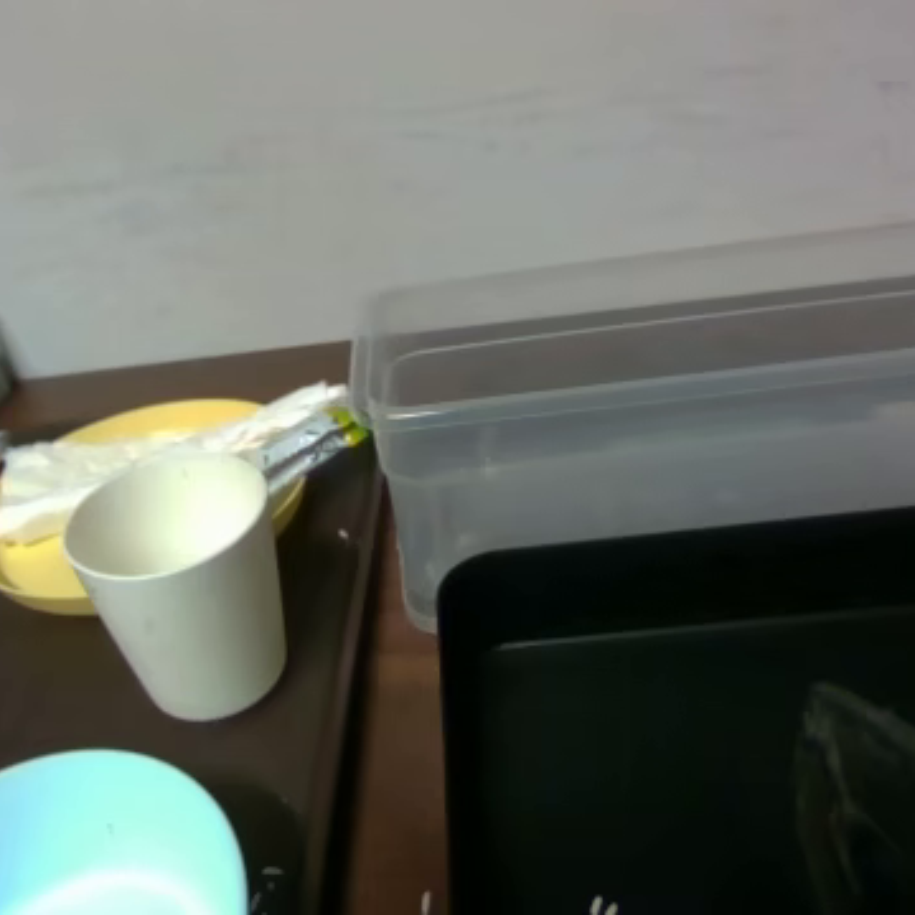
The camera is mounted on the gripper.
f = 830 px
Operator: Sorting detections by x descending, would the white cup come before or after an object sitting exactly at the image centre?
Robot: after
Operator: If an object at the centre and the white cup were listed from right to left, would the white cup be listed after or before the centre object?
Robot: after
